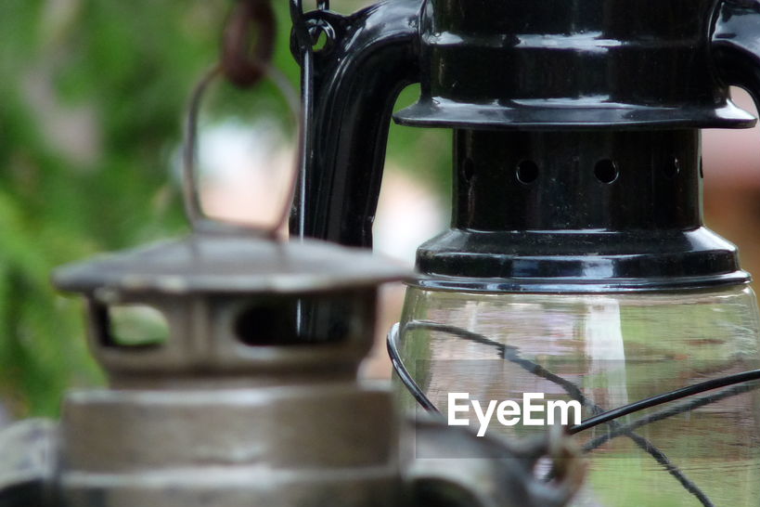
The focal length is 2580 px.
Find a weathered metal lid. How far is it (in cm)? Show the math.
Position in the image: (232, 266)
Endpoints: (54, 277), (410, 266)
Size in pixels = sqrt((410 - 54)^2 + (277 - 266)^2) = 356 px
Real size ≈ 6.2 cm
Distance from the camera = focal length * real size / size in pixels = 2580 * 6.2 / 356 = 44.9 cm
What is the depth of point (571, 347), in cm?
62.6
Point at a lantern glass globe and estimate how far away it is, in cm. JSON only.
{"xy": [632, 459], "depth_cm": 63.4}
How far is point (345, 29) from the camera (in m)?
0.666
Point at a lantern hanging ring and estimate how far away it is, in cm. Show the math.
Position in the image: (193, 148)
Endpoints: (200, 229), (266, 63)
Size in pixels = sqrt((266 - 200)^2 + (229 - 63)^2) = 179 px
Real size ≈ 3.1 cm
Distance from the camera = focal length * real size / size in pixels = 2580 * 3.1 / 179 = 44.7 cm
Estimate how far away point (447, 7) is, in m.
0.636
